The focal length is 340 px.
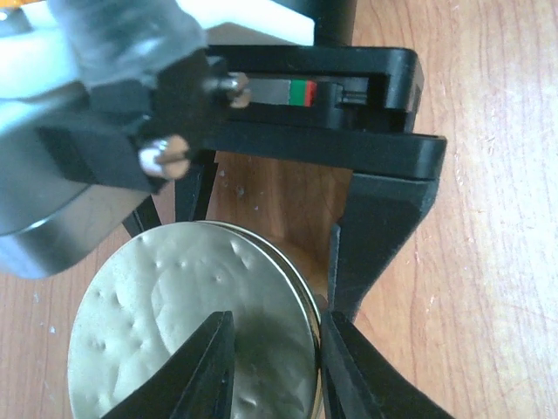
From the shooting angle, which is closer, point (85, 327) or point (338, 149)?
point (338, 149)

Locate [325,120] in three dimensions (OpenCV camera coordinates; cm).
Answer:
(1.2, -2.2, 8.3)

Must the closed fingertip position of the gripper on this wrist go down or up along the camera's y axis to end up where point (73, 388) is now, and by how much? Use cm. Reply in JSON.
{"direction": "down", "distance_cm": 2.1}

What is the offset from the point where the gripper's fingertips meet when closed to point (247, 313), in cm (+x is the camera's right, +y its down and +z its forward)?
(-0.9, -0.5, 0.2)

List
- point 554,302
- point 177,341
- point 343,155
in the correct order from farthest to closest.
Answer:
1. point 554,302
2. point 177,341
3. point 343,155

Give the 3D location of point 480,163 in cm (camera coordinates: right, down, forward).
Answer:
(8.7, -2.0, 14.3)

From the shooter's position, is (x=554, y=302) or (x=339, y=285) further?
(x=554, y=302)

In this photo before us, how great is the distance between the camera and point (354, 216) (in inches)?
3.42

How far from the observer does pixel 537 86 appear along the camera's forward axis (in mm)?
141

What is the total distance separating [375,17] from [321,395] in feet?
0.556

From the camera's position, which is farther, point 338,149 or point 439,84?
point 439,84

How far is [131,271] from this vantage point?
11.0 centimetres

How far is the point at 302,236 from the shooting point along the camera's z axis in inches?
6.42

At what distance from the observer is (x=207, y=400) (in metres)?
0.071

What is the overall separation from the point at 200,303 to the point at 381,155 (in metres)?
0.066

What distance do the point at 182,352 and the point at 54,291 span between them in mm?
183

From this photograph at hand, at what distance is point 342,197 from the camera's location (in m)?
0.160

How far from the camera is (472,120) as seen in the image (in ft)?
0.482

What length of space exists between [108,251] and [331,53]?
6.87 inches

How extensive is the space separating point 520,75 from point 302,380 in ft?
0.495

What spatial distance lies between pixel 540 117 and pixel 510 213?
0.042m

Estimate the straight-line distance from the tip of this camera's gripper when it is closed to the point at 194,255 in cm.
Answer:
3.5

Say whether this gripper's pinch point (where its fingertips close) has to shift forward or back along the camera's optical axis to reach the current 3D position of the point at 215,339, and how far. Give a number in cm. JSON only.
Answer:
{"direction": "back", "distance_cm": 1.9}

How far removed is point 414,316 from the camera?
143mm

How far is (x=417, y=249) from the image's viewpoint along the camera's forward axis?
14.7 cm

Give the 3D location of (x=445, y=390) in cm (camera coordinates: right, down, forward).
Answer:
(6.8, 7.2, 13.5)

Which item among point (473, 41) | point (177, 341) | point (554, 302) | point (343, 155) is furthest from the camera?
point (473, 41)
